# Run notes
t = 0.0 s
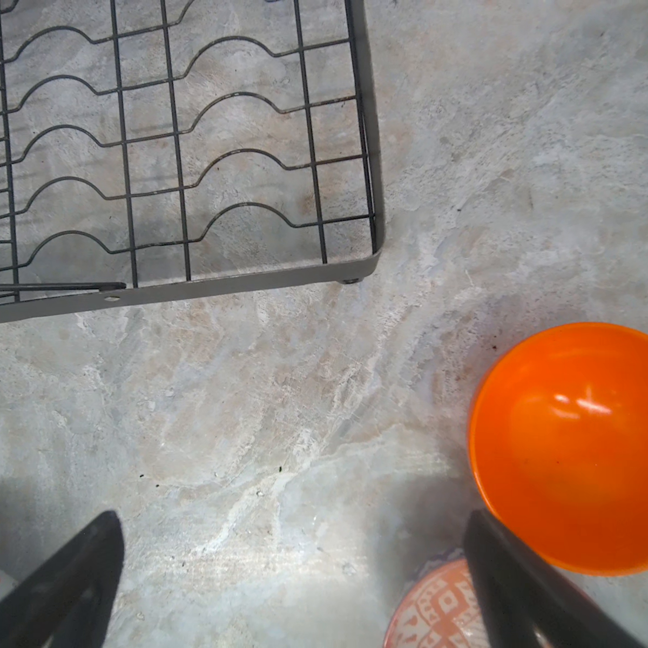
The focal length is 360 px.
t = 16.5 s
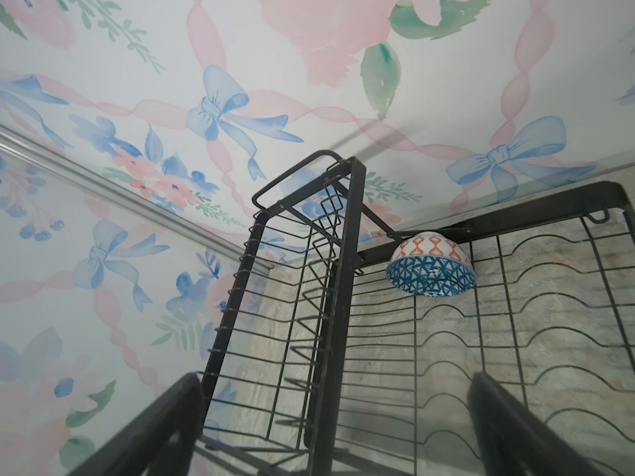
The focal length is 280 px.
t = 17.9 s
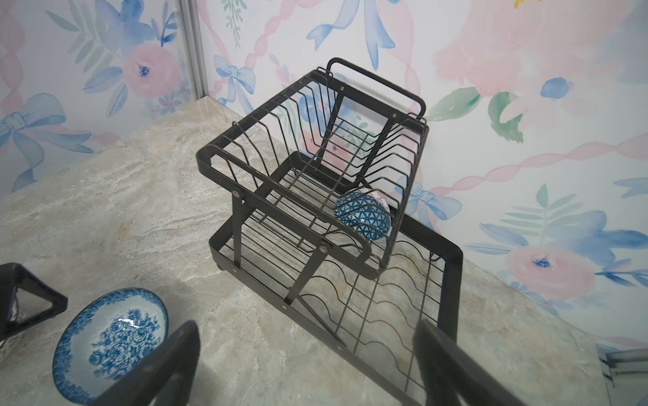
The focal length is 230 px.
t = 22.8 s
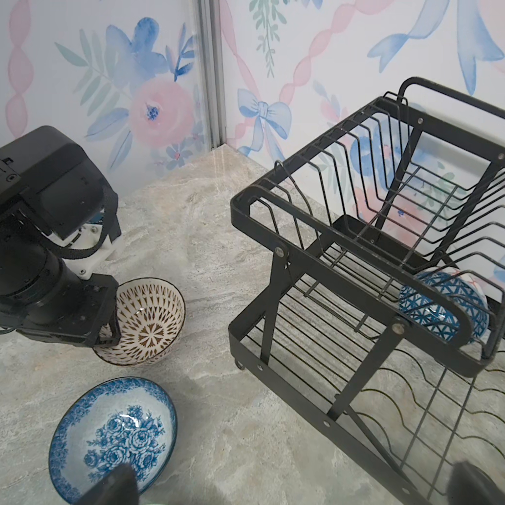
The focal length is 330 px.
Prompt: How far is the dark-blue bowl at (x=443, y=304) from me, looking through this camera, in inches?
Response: 7.2

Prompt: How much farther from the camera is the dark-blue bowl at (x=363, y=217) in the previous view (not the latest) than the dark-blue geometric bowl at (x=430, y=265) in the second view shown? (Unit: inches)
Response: 3.2

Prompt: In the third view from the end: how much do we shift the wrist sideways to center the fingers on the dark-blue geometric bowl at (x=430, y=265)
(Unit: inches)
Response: 4.8 to the right

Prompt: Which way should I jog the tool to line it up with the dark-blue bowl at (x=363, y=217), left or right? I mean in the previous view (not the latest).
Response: right

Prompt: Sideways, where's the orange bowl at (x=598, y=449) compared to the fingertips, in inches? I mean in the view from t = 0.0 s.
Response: 6.8 to the right

